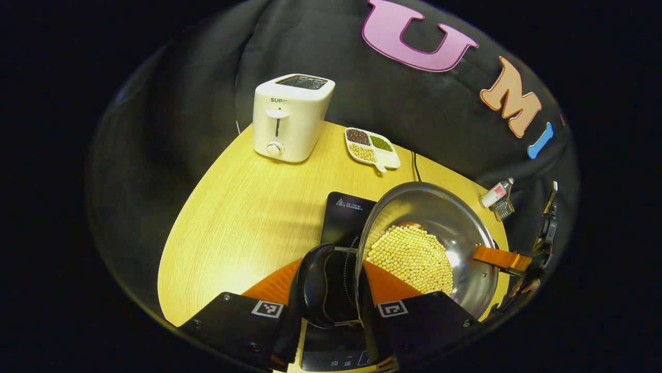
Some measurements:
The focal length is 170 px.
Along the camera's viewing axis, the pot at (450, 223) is 8.4 inches out.
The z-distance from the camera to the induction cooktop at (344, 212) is 9.3 inches.
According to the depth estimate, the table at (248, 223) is 9.0 inches from the camera.
